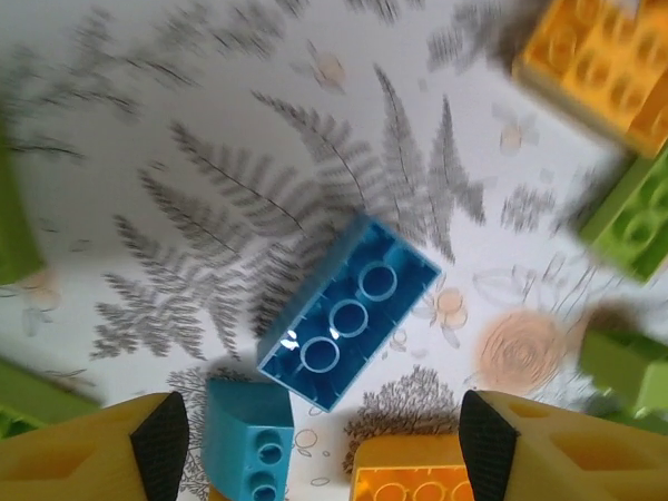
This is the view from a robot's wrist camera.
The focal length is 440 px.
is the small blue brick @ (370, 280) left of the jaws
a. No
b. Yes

a. No

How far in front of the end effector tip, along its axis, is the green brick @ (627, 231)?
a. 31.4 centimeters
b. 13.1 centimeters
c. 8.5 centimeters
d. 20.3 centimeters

c. 8.5 centimeters

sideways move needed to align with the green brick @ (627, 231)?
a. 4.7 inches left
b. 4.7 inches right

b. 4.7 inches right

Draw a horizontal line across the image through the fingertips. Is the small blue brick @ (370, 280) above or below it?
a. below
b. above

b. above

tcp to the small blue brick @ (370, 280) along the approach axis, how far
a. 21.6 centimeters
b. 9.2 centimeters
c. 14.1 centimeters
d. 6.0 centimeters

d. 6.0 centimeters

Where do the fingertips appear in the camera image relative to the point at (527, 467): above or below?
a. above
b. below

a. above

